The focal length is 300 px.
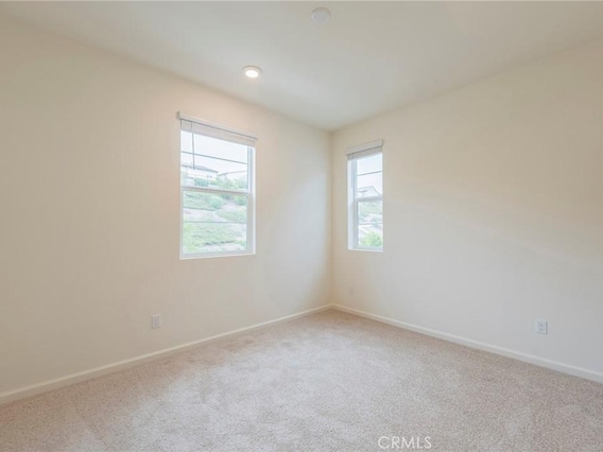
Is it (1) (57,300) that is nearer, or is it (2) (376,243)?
(1) (57,300)

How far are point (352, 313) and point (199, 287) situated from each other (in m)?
2.06

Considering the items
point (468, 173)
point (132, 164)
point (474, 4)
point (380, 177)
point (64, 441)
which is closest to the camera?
point (64, 441)

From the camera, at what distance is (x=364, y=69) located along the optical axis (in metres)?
2.63

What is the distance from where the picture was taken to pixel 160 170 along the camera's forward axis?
2625 mm

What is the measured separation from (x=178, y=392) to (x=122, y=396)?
1.21 ft

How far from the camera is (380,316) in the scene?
3637 mm

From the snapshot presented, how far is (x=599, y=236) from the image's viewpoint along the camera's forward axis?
2225 millimetres

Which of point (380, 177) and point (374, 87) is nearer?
point (374, 87)

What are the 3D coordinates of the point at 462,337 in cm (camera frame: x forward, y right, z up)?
(294, 158, -111)

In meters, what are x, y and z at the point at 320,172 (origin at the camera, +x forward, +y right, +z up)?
(4.07, 0.25, 0.73)

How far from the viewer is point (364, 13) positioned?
196 centimetres

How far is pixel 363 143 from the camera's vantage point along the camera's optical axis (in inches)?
150

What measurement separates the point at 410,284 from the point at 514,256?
1.05 meters

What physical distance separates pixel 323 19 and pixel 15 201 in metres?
2.40

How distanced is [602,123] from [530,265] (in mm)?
1176

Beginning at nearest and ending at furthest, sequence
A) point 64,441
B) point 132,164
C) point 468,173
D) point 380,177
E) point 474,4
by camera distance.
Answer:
1. point 64,441
2. point 474,4
3. point 132,164
4. point 468,173
5. point 380,177

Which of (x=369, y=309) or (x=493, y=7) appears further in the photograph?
(x=369, y=309)

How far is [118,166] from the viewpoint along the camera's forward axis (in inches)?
94.4

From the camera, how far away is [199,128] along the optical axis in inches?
113

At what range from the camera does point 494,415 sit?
182 cm

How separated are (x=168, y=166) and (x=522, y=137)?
3.12 m

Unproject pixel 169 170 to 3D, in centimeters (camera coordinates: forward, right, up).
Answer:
(268, -120, 50)
